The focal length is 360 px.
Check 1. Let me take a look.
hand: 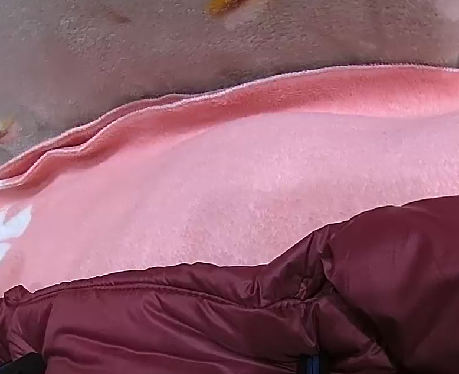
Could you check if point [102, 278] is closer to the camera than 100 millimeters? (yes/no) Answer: No
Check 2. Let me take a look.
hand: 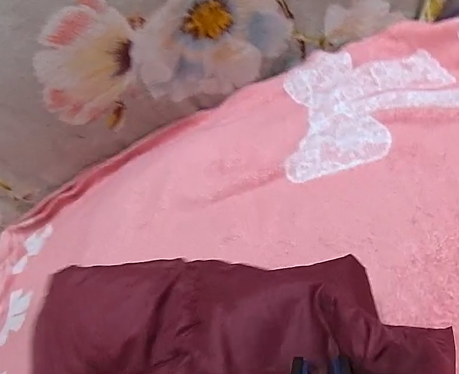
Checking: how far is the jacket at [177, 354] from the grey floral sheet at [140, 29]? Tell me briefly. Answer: Best guess: 442 millimeters.
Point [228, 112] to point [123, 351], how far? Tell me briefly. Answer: I get 438 millimeters.
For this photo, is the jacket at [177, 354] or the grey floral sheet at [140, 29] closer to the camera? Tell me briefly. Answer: The nearer one is the jacket.
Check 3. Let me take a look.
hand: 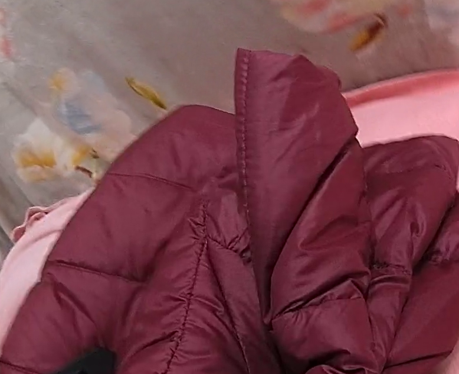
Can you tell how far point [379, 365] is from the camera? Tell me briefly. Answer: 83 millimeters or so.
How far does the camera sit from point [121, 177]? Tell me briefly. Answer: Estimated at 208 millimeters.
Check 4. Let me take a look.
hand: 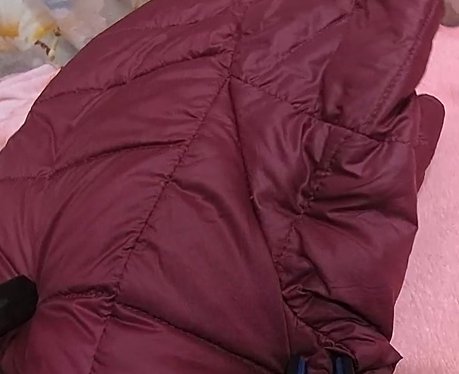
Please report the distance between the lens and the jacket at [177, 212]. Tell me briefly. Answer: Depth: 116 millimeters.
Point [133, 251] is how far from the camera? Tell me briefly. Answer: 111 millimeters.
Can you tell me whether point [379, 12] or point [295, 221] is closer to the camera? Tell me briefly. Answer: It's point [295, 221].
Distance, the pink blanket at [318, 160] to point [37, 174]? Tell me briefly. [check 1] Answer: About 253 millimeters apart.
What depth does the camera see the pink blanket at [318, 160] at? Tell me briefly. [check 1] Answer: 156 millimeters, roughly.
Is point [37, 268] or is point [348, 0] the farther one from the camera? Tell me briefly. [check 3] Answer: Point [37, 268] is the farther one.
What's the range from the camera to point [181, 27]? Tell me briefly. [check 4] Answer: The depth is 194 millimeters.
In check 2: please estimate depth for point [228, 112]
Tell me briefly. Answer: Around 545 millimeters.
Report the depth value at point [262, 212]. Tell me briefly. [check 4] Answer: 117 millimeters from the camera.
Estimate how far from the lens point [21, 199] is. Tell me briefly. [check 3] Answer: It's about 676 millimeters away.
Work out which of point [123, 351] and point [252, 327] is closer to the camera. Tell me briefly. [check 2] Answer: It looks like point [252, 327] is nearer.
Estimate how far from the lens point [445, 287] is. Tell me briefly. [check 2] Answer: I'd estimate 182 millimeters.
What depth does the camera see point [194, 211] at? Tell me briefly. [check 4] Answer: Point [194, 211] sits about 116 millimeters away.
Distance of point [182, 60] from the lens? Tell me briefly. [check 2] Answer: 509 millimeters.
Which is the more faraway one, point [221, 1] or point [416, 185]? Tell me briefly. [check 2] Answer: Looks like point [221, 1].
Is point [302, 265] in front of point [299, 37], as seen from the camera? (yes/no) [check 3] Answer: Yes
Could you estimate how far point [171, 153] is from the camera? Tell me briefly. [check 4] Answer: Point [171, 153] sits about 130 millimeters away.
